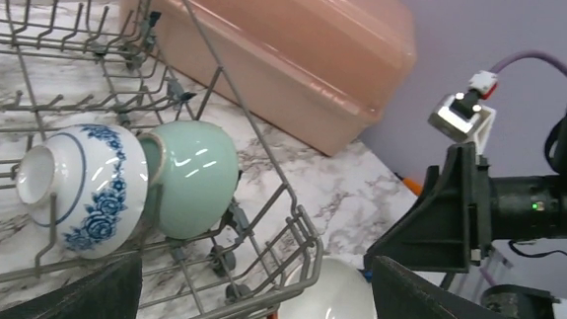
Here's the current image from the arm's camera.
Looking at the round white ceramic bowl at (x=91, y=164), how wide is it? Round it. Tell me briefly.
I'd say 10 cm.

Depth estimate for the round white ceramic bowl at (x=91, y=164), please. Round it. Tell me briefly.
I'd estimate 29 cm.

